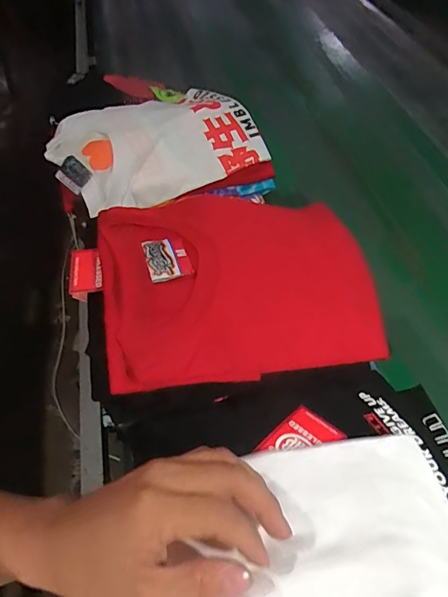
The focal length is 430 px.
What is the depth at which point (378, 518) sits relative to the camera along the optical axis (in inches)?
11.92

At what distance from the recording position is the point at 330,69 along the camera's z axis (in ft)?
5.018

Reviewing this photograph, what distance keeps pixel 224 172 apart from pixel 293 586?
0.496m

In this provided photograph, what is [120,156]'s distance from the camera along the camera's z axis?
572 mm

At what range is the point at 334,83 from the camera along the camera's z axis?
4.781 ft

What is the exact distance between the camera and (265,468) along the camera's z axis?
32.4 cm

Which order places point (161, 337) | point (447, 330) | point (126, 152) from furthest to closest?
point (447, 330)
point (126, 152)
point (161, 337)

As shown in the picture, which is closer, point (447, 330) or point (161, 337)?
point (161, 337)

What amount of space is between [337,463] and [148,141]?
0.463 m

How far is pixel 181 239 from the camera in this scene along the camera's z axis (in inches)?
16.17

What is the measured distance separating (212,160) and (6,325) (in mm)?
1500

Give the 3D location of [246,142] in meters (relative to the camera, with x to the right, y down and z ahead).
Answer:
(0.033, -0.224, 0.617)

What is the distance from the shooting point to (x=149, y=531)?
8.94 inches

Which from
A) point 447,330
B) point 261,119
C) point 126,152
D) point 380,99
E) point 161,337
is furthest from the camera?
point 380,99

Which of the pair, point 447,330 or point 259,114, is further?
point 259,114

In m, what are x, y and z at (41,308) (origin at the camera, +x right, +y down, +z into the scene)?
(-0.749, 0.041, 1.756)

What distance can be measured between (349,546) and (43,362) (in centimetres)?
170.2

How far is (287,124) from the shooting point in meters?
1.069

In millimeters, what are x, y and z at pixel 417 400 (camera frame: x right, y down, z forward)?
(209, 110, 462)

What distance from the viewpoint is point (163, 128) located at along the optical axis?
596 mm

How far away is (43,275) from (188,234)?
1.506 m

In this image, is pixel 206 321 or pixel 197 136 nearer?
pixel 206 321

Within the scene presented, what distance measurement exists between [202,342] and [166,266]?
76 mm
